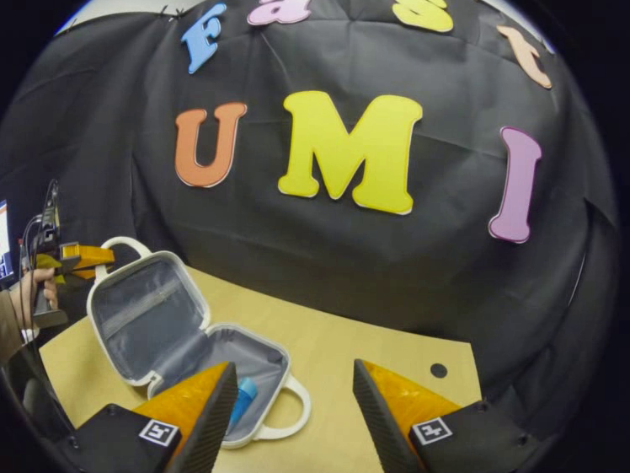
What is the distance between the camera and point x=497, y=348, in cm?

69

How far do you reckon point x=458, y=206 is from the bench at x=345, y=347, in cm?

52

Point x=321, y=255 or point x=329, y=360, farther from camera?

point x=321, y=255

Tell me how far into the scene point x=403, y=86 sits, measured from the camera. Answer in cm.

55

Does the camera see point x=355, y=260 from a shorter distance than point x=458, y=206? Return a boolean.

false

